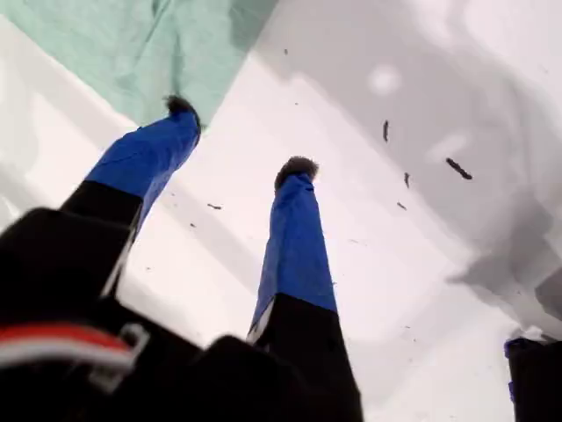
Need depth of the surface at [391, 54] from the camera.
0.194 metres
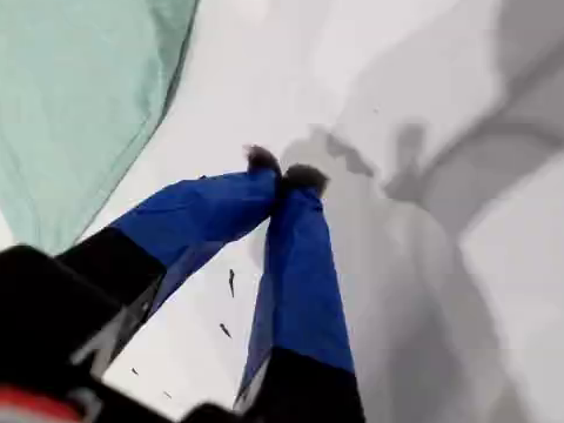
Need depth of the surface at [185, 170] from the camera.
0.208 metres
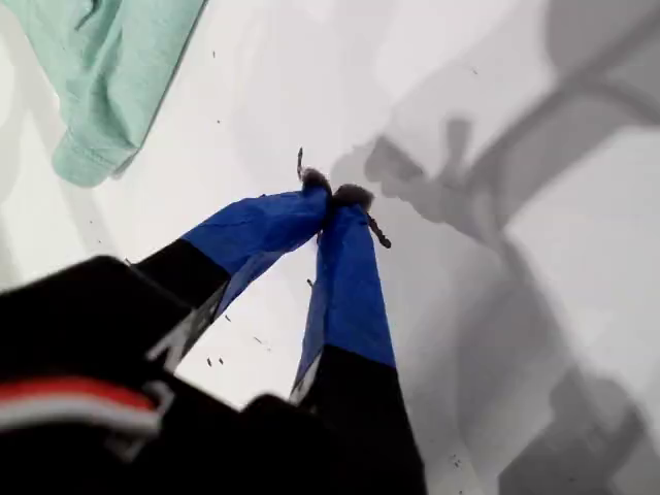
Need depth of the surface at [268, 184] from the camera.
0.192 metres
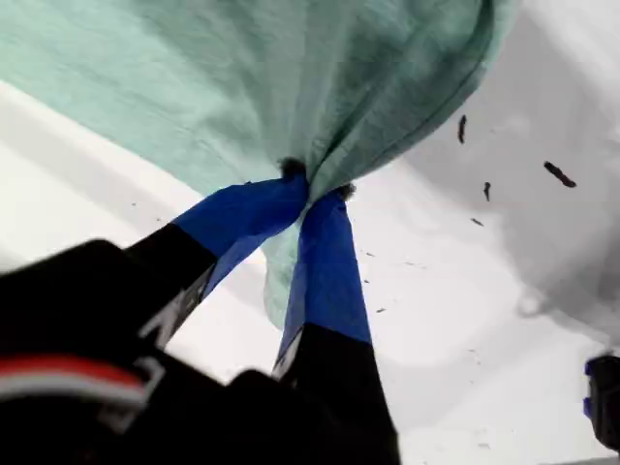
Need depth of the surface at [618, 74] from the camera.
0.150 metres
